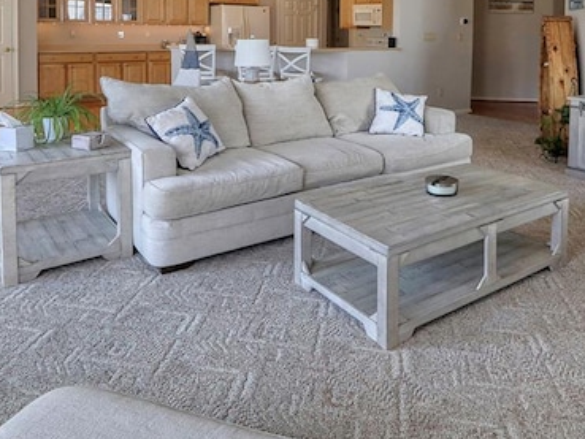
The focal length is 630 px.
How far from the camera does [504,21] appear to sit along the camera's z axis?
1011cm

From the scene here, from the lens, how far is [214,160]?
353cm

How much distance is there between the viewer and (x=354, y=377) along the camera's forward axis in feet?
7.48

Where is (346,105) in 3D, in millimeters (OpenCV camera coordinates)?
(398, -840, 4541)

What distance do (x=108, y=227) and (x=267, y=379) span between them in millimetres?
1713

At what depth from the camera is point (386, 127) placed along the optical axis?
444 cm

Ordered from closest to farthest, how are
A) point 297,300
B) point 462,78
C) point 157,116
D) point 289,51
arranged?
point 297,300 → point 157,116 → point 289,51 → point 462,78

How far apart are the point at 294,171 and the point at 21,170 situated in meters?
1.35

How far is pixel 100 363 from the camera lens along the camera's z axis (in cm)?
243

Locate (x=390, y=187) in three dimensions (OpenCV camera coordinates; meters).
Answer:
(0.50, -0.16, 3.15)

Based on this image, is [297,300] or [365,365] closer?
[365,365]

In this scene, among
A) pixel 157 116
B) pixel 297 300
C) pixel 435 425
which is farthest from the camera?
pixel 157 116

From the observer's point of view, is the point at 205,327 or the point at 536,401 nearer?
the point at 536,401

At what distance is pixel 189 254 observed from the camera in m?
3.25

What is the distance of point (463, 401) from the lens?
2.12m

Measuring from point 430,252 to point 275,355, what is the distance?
731 millimetres

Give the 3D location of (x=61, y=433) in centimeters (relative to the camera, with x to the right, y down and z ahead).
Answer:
(-45, 41, 132)

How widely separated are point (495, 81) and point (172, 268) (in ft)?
28.4

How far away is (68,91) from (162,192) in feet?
2.94

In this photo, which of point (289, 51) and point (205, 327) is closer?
point (205, 327)

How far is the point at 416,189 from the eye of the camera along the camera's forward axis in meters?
3.11

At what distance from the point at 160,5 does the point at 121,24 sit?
0.72m

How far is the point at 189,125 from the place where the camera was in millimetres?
3442
